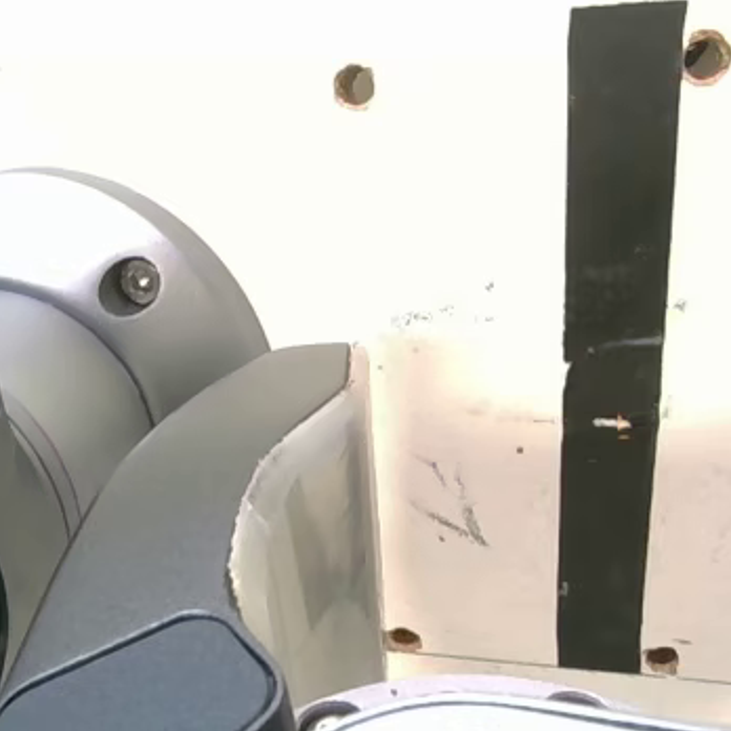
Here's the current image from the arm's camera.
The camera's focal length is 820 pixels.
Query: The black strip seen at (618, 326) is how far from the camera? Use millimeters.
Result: 168 millimeters
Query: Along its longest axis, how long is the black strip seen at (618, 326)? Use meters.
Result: 0.149 meters
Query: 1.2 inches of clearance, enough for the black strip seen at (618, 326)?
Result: Yes
